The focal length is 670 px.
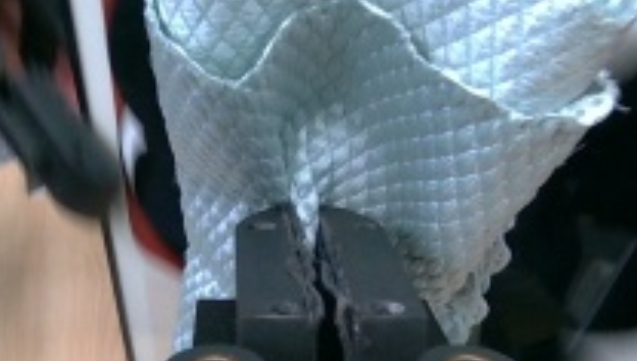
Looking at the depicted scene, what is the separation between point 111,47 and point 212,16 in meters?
0.067

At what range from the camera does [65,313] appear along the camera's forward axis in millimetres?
348

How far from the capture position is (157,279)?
0.180m

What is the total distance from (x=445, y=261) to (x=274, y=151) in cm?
2.8

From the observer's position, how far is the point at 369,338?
0.075 m

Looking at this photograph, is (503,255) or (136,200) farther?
(136,200)

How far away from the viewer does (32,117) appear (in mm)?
175

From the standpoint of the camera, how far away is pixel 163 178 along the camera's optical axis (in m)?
0.158

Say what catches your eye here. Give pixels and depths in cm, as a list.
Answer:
- cloth (369,93): 9.0 cm

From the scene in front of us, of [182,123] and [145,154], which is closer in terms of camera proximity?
[182,123]

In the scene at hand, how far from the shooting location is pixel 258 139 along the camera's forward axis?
0.092m

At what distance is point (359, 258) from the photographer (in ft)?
0.279

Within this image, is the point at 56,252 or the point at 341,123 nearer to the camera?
the point at 341,123

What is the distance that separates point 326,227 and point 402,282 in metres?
0.017

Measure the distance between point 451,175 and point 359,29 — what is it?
0.072ft

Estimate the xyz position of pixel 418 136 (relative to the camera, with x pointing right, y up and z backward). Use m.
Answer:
(0.012, 0.005, -0.087)

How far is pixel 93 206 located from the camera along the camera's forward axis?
174mm

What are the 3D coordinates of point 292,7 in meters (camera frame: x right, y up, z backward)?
(-0.004, 0.022, -0.087)
